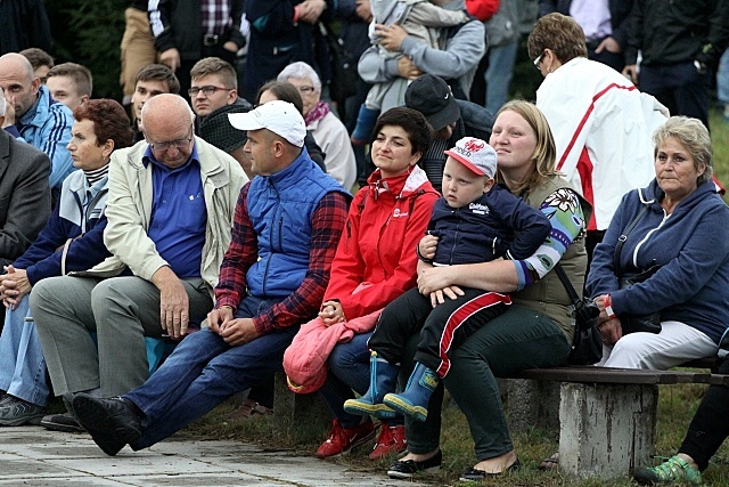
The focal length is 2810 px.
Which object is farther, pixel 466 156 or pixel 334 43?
pixel 334 43

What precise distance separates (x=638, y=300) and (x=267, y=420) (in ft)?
10.2

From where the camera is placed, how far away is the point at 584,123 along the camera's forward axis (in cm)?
1512

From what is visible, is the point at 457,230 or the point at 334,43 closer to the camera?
the point at 457,230

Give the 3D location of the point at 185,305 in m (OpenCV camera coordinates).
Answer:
(-0.90, 0.31, 14.05)

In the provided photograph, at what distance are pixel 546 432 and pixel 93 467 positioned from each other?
3301mm

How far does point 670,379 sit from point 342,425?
7.54 feet

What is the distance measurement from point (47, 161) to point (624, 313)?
4.70m

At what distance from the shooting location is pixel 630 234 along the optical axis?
13.0m

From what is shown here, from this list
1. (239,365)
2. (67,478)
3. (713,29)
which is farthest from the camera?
(713,29)

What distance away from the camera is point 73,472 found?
11602 millimetres

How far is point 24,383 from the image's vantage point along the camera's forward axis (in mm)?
15047

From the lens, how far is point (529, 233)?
11.7m

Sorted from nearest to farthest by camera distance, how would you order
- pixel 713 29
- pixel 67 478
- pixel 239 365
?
pixel 67 478 → pixel 239 365 → pixel 713 29

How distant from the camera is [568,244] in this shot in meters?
12.0

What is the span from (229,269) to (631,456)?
9.49 ft

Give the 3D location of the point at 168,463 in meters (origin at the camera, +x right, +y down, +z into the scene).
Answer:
(-0.87, 0.97, 12.43)

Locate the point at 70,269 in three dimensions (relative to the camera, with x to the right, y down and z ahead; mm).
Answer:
(-1578, 140, 15039)

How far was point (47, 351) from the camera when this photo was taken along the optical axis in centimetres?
1450

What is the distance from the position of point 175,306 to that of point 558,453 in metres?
2.64

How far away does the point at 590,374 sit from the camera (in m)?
11.5

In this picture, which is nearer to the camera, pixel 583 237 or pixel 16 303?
pixel 583 237

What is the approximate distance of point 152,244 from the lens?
1429cm
